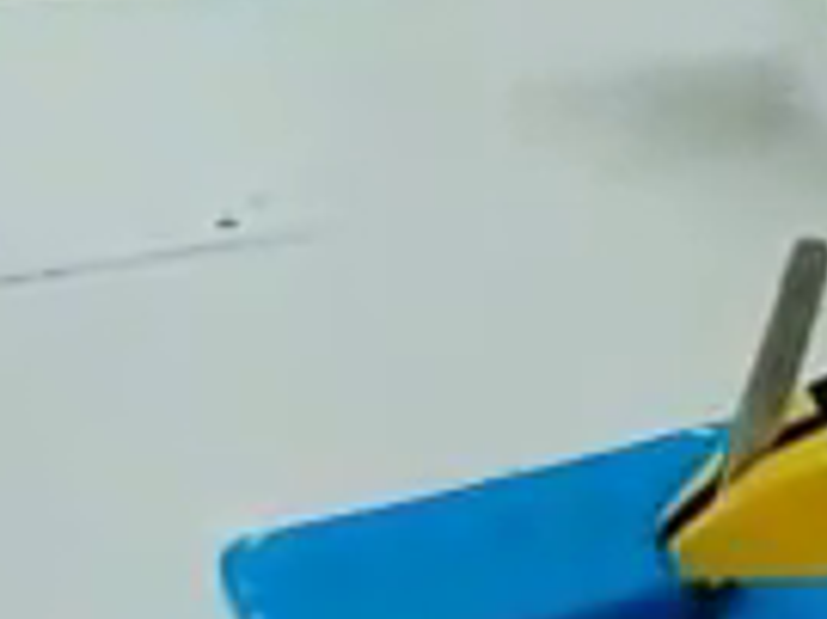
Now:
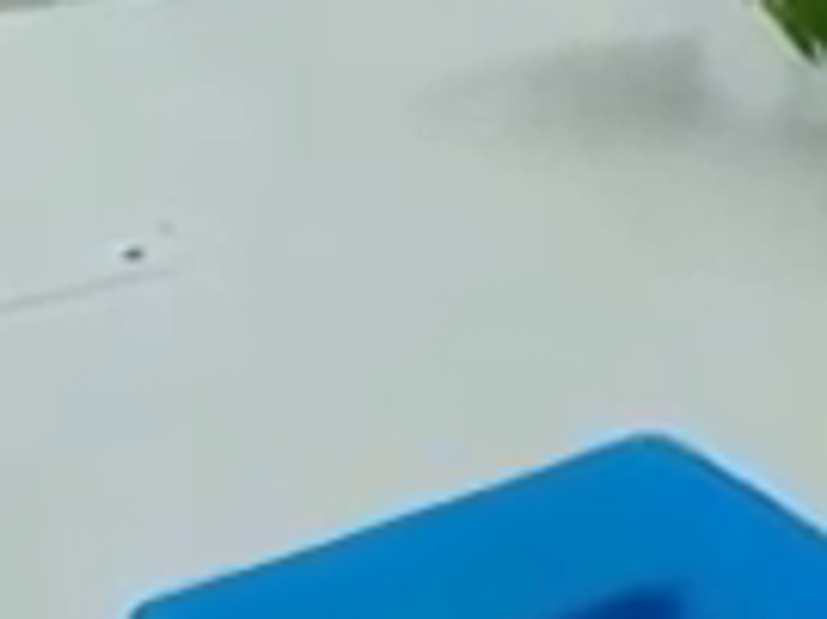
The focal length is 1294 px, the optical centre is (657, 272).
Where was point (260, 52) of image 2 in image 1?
[355, 40]
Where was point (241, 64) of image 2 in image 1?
[339, 51]
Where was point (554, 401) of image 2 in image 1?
[637, 391]
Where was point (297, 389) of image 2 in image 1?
[386, 361]
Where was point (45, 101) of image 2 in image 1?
[143, 72]
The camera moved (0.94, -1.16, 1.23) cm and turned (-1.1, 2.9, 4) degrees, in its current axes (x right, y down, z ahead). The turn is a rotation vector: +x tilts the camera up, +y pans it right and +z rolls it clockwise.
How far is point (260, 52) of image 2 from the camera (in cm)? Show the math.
Match in image 1: (355, 40)
Lens distortion: too large to triangulate
Depth by eye ~ 91.1 cm
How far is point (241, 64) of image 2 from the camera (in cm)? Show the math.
Match in image 1: (339, 51)
Lens distortion: too large to triangulate
Depth by eye ~ 88.2 cm
